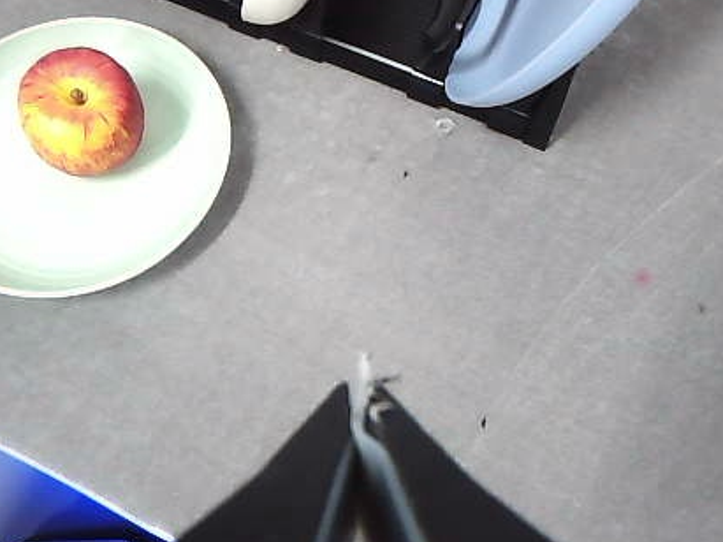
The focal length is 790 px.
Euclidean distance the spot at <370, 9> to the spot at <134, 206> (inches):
8
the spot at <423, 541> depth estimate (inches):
3
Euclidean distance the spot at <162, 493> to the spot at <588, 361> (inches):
10
